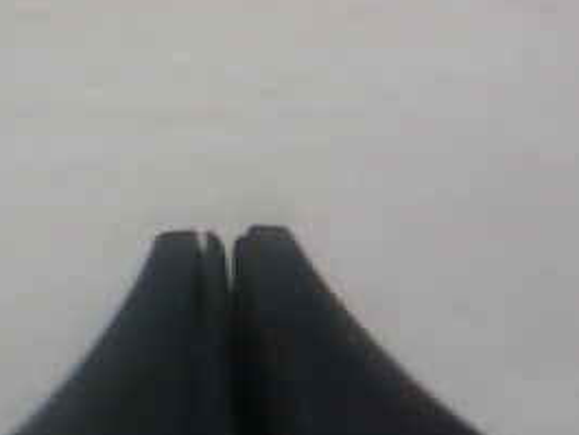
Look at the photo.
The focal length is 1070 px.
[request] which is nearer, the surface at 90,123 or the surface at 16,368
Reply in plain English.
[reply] Looking at the surface at 90,123 and the surface at 16,368, what sits nearer the lens is the surface at 16,368.
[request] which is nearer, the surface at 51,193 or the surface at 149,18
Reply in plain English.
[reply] Looking at the surface at 51,193 and the surface at 149,18, what sits nearer the lens is the surface at 51,193.
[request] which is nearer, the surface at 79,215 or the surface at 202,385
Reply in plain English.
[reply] Looking at the surface at 79,215 and the surface at 202,385, what sits nearer the lens is the surface at 202,385.
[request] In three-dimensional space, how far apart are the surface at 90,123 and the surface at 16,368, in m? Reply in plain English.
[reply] A string stretched from the surface at 90,123 to the surface at 16,368 would measure 0.134 meters.
